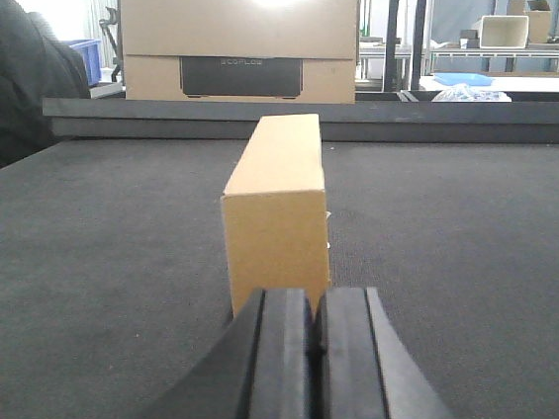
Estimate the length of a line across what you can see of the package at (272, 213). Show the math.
Physical size ≈ 6.6 cm
Edge pixels: (223, 217), (325, 209)
Size in pixels = √((325 − 223)² + (217 − 209)²) = 102 px
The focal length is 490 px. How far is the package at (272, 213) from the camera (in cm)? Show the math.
Distance from the camera = focal length × physical size / size in pixels = 490 × 6.6 / 102 = 31.7 cm
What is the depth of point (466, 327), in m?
0.39
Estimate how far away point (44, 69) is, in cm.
115.1
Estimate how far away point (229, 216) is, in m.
0.31
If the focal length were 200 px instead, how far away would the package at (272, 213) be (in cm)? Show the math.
Distance from the camera = focal length × physical size / size in pixels = 200 × 6.6 / 102 = 12.9 cm
